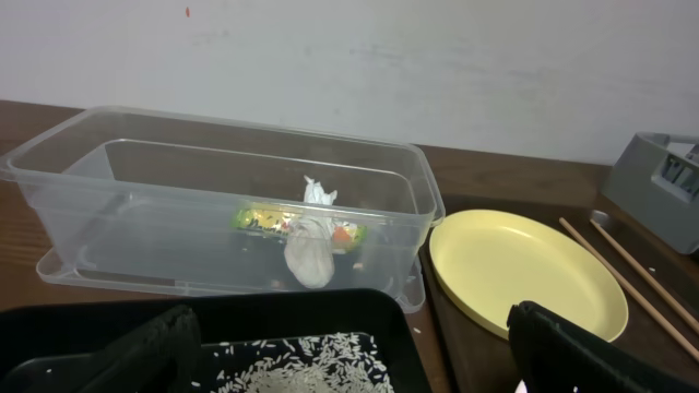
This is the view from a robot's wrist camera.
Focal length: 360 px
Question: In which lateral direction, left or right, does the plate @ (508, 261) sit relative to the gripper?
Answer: For the plate @ (508, 261), it's right.

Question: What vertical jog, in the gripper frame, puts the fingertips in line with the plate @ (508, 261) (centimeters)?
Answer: It's 16 cm down in the gripper's frame.

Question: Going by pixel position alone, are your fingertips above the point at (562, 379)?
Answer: Yes.

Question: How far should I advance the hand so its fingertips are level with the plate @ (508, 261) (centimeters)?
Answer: Looks like 24 cm.

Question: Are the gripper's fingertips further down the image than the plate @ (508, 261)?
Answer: Yes.

